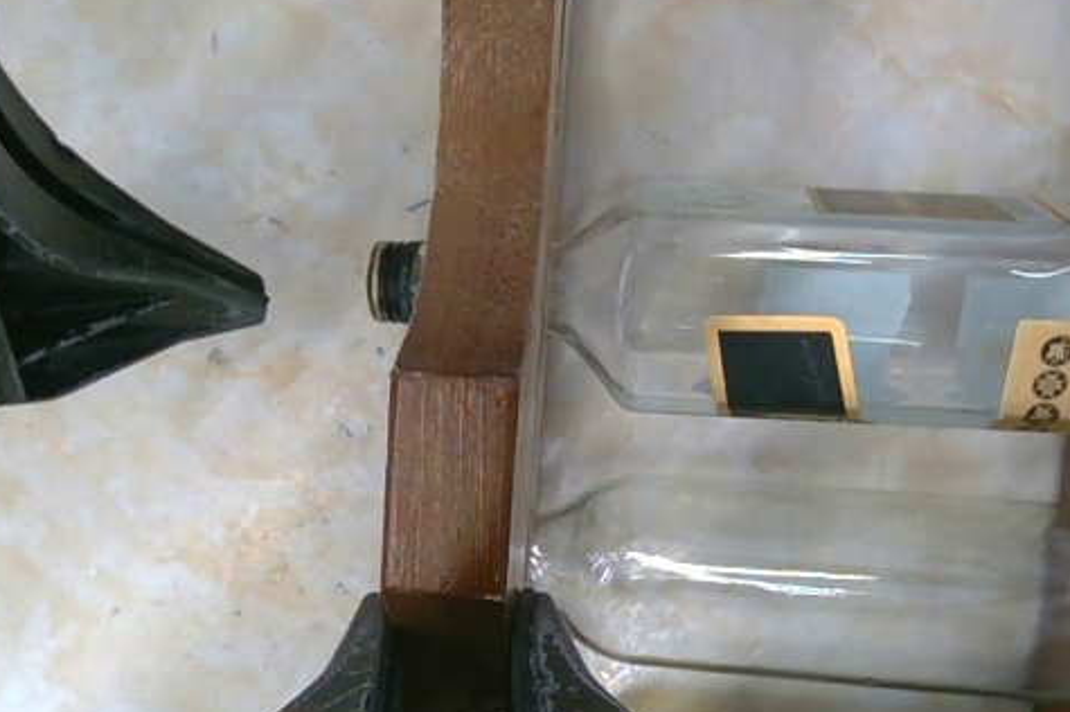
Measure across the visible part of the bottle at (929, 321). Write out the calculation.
True span ≈ 6.7 cm
Endpoints: (925, 424), (936, 195)
Span in pixels = √((936 - 925)² + (424 - 195)²) = 229 px
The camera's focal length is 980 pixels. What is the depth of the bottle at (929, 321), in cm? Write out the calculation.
Distance from the camera = focal length × true span / span in pixels = 980 × 6.7 / 229 = 28.7 cm
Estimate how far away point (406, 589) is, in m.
0.12
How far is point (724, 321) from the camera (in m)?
0.28
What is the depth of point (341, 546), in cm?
38.4
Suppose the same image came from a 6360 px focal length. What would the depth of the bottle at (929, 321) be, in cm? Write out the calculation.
Distance from the camera = focal length × true span / span in pixels = 6360 × 6.7 / 229 = 186.1 cm
